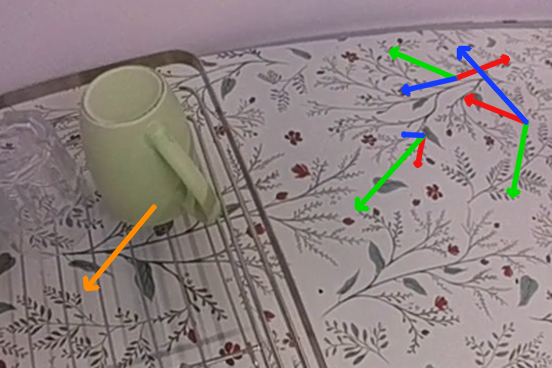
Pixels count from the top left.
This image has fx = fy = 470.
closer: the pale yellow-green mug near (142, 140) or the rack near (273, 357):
The pale yellow-green mug
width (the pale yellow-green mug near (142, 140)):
7 cm
